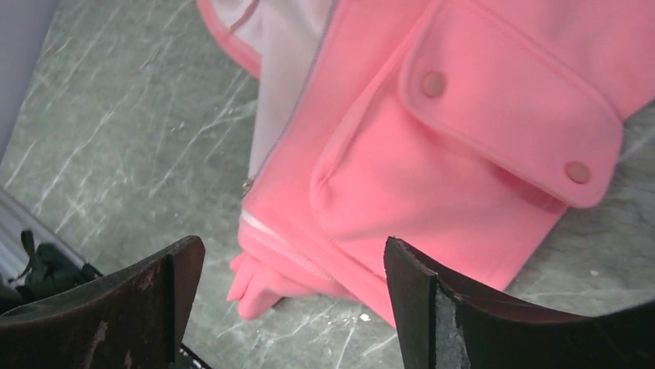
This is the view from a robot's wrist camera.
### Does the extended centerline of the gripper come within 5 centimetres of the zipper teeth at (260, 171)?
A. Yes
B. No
B

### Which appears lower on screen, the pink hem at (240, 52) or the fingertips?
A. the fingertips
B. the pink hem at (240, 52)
A

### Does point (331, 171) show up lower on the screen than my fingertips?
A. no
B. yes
A

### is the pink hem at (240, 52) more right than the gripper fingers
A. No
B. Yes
A

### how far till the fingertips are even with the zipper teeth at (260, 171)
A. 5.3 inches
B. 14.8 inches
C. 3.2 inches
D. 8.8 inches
A

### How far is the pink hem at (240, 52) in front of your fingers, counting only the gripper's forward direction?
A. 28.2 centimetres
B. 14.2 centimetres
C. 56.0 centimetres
A

